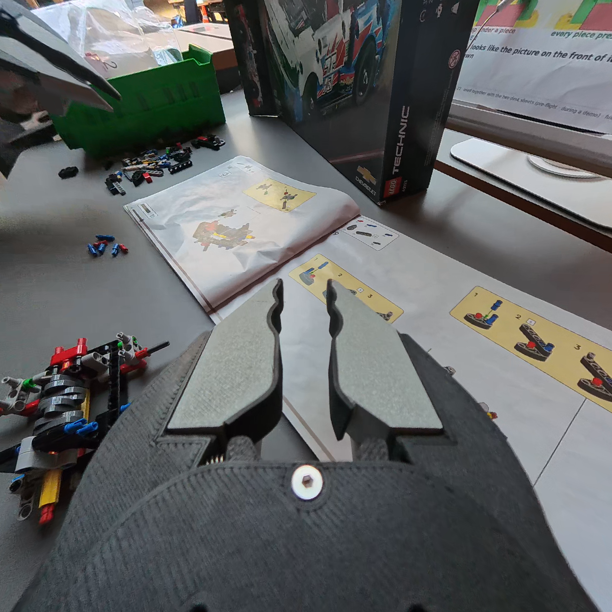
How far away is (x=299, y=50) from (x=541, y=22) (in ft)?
0.863

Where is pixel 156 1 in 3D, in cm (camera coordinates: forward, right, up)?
(451.2, -261.9, 535.2)

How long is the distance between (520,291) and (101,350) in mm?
335

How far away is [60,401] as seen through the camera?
159 mm

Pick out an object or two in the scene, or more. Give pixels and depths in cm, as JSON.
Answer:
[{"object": "open white instruction booklet", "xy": [231, 231], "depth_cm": 28.3}, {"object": "dark set box", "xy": [347, 99], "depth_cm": 28.1}]

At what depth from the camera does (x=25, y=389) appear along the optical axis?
18.4 cm

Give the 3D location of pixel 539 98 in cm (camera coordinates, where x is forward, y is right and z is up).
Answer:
(21.3, 19.4, 17.3)

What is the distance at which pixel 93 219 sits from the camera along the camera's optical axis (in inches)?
13.91

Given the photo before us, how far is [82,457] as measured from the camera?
160 mm

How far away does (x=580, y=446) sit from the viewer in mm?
136

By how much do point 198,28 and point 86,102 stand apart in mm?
1190

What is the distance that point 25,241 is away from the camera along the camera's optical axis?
0.338m

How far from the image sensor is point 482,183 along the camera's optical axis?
29.9 cm

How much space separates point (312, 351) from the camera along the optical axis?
188 millimetres

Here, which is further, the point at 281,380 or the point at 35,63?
the point at 35,63

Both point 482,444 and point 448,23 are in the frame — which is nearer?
point 482,444

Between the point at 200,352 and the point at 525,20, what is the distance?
36.2 centimetres

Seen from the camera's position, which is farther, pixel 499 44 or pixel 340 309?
pixel 499 44
